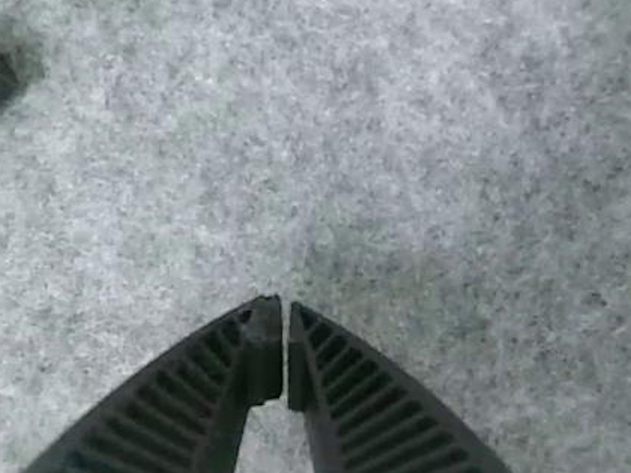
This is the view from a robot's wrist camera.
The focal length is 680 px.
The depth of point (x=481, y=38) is 14.0cm.
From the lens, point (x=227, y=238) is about 14.2cm away.
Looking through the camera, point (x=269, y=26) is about 14.3cm away.
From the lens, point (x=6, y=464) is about 14.2cm away.
